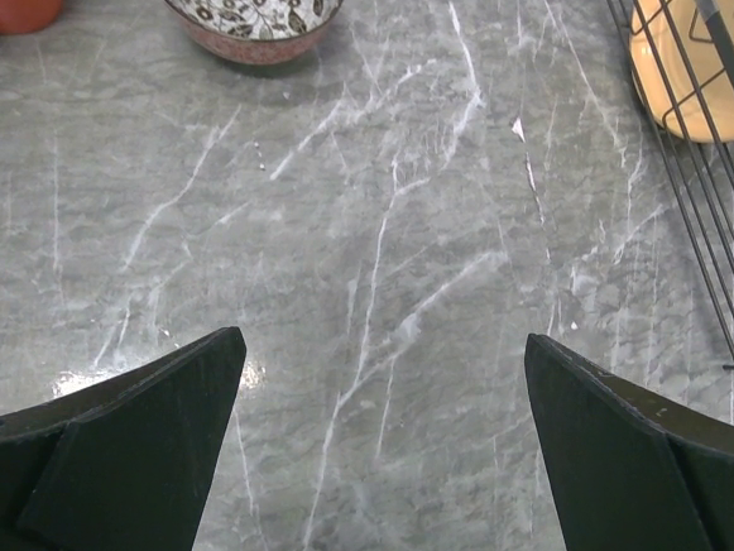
<question>Give the horizontal offset in the image from the fingertips to the pink patterned bowl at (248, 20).</question>
<answer>left: 10.5 cm</answer>
<question>What's the approach-axis offset to the pink patterned bowl from the fingertips?</question>
<answer>~27.6 cm</answer>
